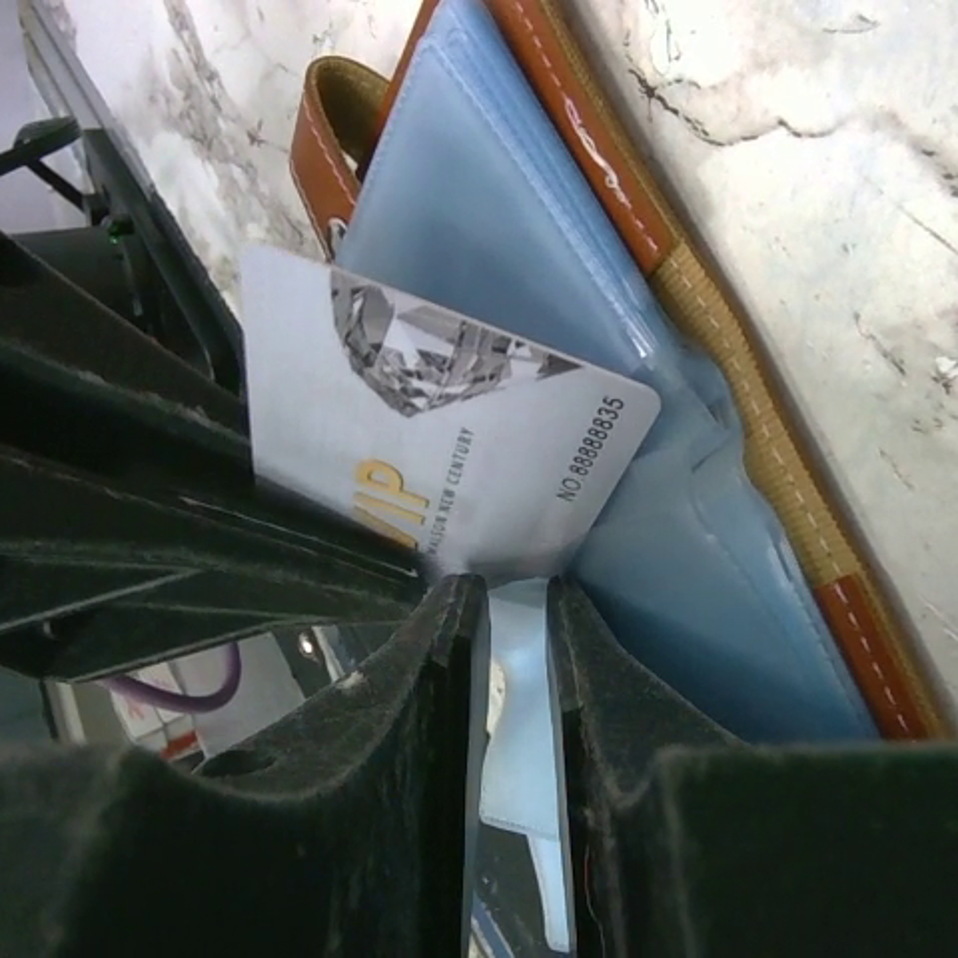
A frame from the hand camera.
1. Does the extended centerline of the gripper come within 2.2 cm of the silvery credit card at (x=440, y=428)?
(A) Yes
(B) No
B
